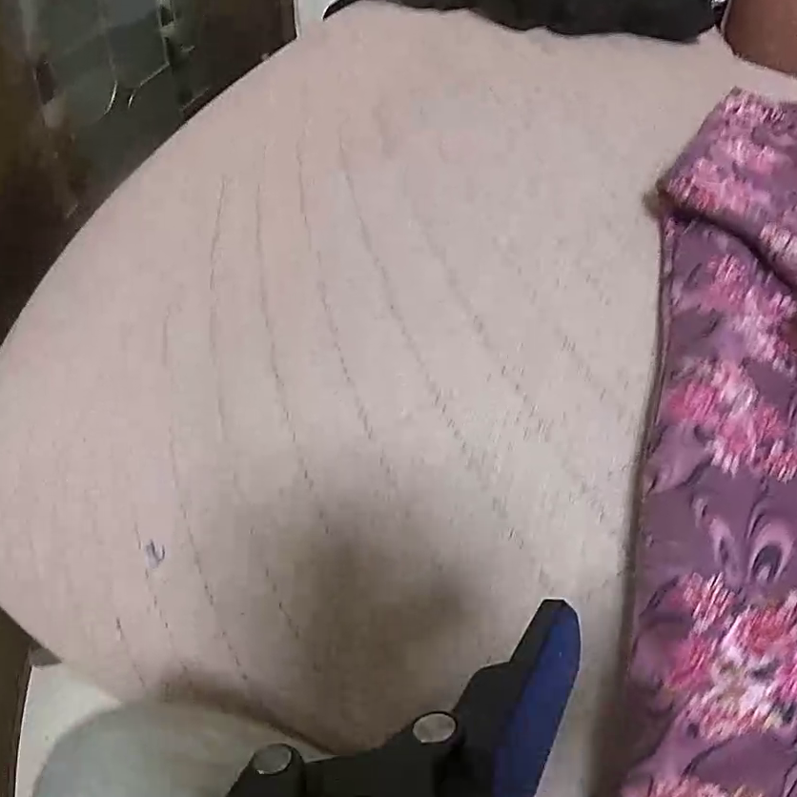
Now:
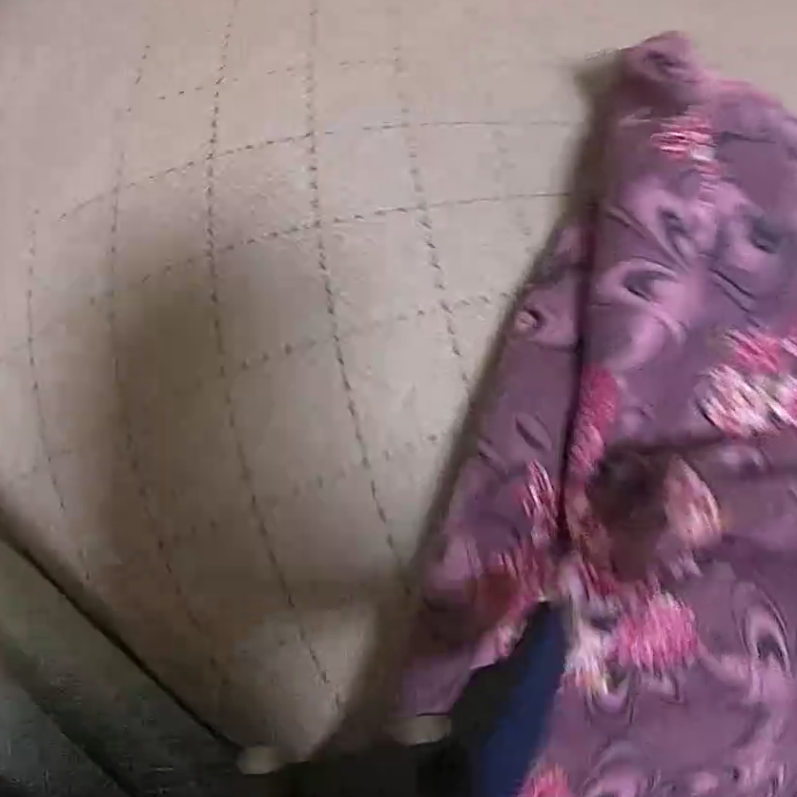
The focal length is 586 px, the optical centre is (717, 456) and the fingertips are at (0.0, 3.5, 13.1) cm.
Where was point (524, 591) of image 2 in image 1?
[698, 670]
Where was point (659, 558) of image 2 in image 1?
[796, 615]
